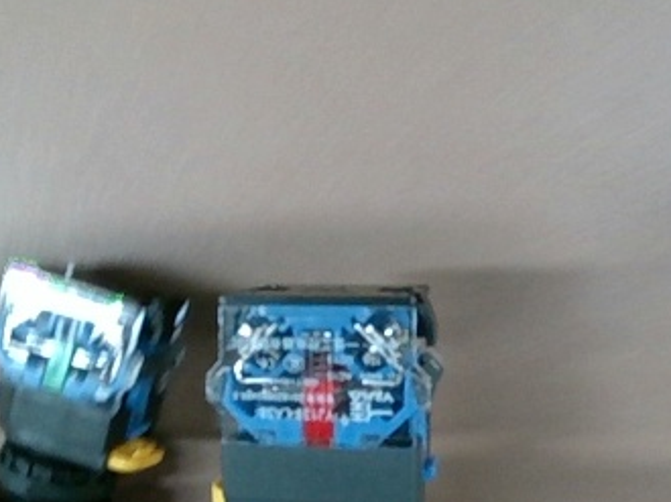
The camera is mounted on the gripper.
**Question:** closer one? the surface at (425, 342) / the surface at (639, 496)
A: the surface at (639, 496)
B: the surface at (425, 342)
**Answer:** B

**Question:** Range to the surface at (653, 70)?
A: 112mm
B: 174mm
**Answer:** B

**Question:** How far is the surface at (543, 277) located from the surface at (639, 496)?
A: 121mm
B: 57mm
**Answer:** B

